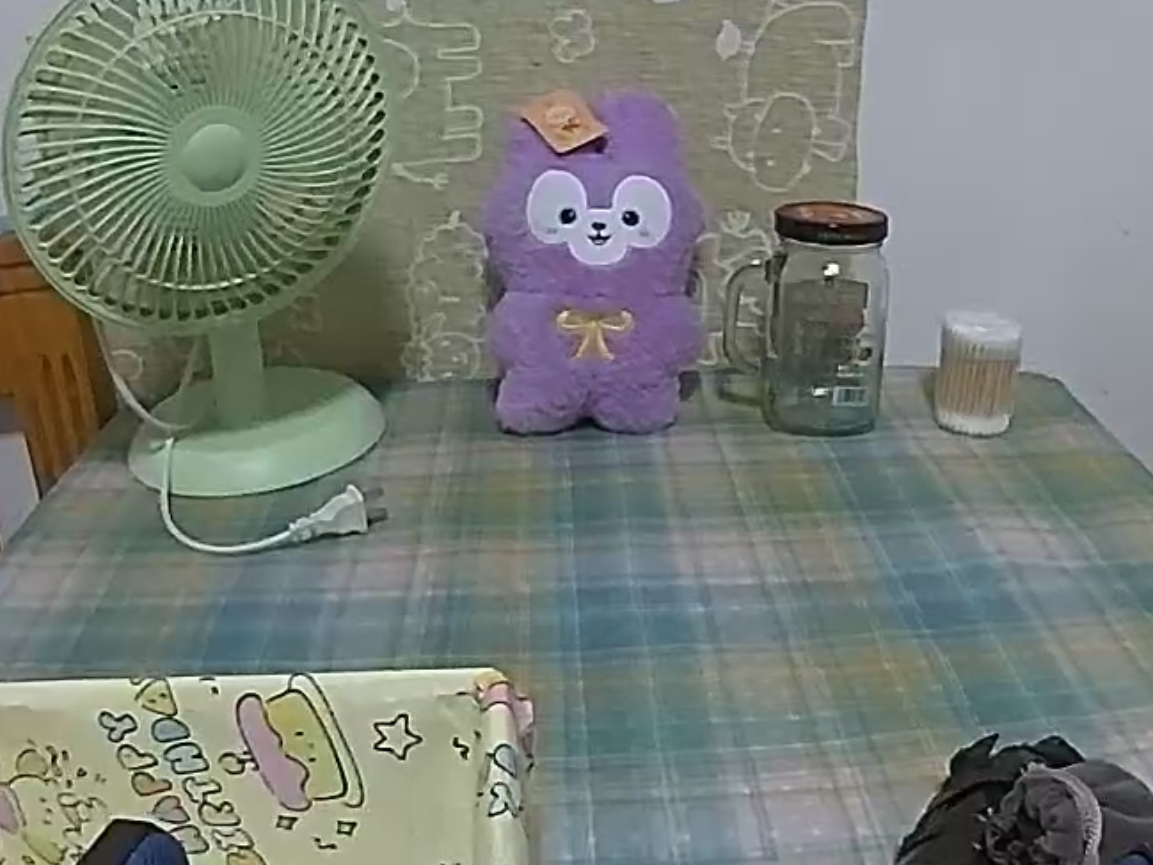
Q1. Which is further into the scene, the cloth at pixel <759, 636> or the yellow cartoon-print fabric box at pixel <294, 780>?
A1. cloth

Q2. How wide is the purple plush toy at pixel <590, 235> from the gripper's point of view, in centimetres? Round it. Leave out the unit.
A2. 13

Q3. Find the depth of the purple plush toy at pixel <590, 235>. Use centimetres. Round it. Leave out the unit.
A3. 66

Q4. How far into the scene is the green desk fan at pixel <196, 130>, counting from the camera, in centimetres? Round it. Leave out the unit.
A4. 49

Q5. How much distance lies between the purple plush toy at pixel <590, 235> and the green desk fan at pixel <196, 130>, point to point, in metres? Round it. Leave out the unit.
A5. 0.26

